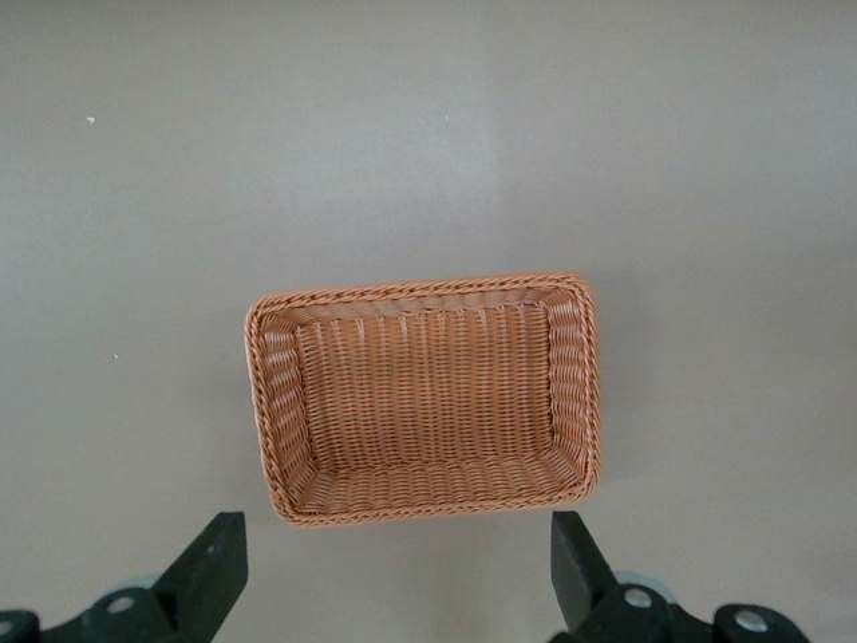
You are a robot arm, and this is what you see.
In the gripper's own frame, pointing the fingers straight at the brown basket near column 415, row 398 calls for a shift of 0.9 centimeters to the left and 5.3 centimeters down.
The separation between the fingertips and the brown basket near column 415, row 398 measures 41.3 centimeters.
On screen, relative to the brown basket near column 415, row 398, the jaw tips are lower.
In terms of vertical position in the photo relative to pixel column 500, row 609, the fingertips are further up.
